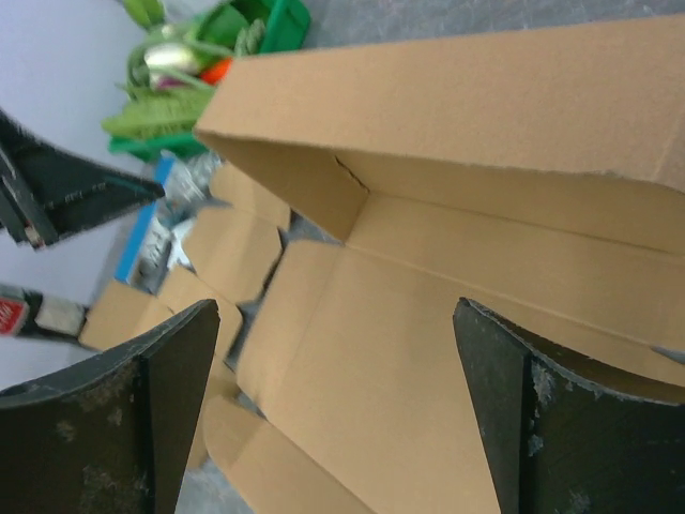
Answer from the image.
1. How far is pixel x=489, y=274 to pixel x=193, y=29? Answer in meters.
0.559
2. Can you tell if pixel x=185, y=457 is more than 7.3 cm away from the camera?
Yep
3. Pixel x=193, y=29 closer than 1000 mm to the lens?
Yep
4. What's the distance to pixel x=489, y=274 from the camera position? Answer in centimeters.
31.5
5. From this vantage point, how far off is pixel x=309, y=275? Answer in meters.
0.422
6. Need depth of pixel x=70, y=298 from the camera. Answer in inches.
29.3
